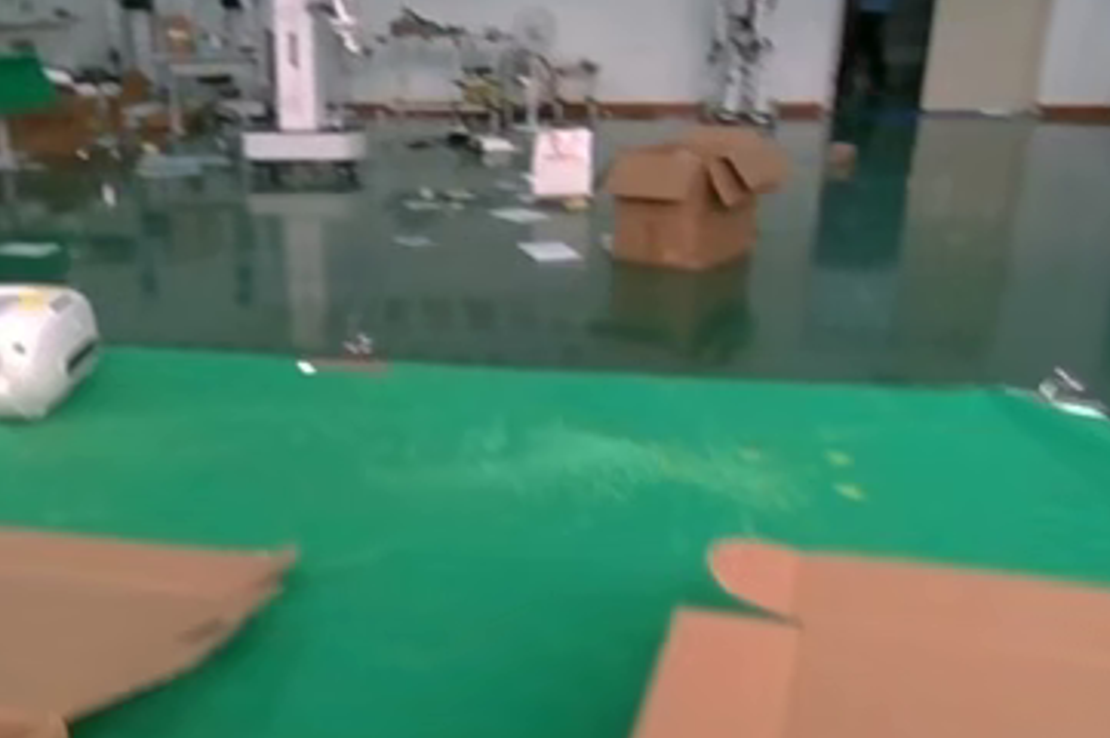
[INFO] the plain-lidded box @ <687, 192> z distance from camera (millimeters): 4486
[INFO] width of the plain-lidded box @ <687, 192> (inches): 22.2
